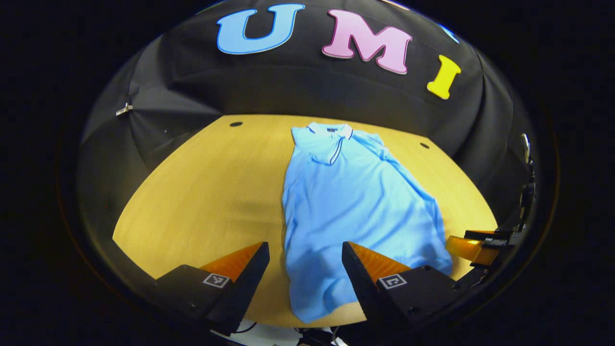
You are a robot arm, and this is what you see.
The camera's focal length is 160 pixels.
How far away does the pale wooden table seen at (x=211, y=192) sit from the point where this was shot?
Approx. 25.0 centimeters.
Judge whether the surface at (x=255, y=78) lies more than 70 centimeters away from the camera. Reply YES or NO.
NO.
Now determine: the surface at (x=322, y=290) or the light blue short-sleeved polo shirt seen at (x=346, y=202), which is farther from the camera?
The light blue short-sleeved polo shirt seen at (x=346, y=202).
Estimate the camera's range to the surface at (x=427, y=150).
Approx. 53.8 centimeters.
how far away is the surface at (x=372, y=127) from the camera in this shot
Approx. 61.9 centimeters.
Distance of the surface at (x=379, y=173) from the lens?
Approx. 34.1 centimeters.
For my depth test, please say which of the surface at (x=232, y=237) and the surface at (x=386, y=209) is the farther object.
The surface at (x=386, y=209).
